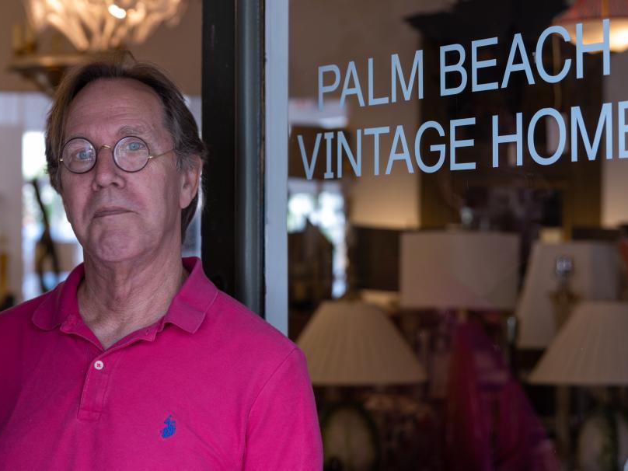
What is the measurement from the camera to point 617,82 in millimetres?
1411

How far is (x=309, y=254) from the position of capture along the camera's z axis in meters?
2.48

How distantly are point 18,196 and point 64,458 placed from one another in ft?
18.1

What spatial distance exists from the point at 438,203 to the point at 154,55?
2.89ft

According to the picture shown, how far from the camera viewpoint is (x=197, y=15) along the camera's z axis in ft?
6.15

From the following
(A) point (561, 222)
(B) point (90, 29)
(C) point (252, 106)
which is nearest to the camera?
(C) point (252, 106)

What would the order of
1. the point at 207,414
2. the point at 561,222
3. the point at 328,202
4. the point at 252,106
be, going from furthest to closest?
the point at 561,222
the point at 328,202
the point at 252,106
the point at 207,414

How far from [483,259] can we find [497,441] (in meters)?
0.74

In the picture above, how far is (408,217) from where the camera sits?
279cm

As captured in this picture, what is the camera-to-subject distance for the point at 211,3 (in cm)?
171

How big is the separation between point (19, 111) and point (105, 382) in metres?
5.46

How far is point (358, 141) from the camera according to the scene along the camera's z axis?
1599 mm

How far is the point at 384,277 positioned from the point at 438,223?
0.96 feet

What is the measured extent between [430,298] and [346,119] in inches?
58.7

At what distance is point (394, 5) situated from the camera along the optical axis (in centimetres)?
216

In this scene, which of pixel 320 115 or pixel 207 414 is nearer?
pixel 207 414

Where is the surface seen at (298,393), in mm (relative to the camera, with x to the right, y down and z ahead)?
(-21, 212, 1231)

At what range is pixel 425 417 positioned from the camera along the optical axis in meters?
2.74

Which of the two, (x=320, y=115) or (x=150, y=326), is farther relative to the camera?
(x=320, y=115)

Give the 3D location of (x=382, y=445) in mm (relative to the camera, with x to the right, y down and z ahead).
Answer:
(183, 560, 2444)

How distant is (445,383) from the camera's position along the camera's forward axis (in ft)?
9.47

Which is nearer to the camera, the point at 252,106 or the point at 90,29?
the point at 252,106

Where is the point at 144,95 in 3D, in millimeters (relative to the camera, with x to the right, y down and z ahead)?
(-256, -211, 1376)
